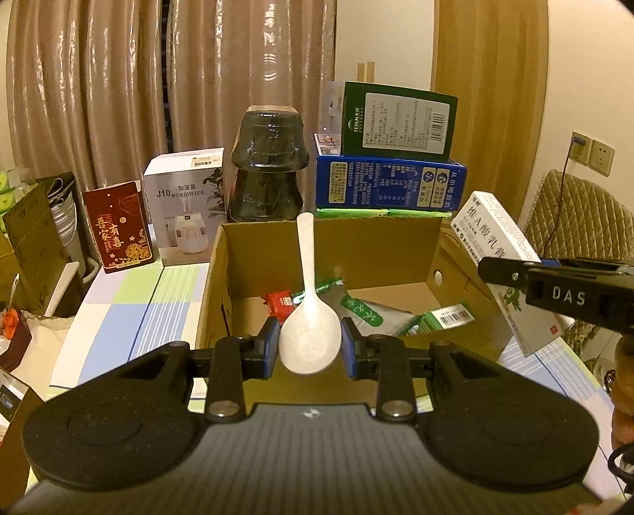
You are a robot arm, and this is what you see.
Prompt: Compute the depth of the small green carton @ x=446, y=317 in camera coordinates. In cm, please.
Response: ~26.3 cm

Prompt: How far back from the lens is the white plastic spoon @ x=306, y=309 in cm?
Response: ~16.4 cm

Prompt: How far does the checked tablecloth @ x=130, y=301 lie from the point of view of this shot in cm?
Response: ~42.3 cm

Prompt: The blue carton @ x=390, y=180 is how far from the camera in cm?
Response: ~49.0 cm

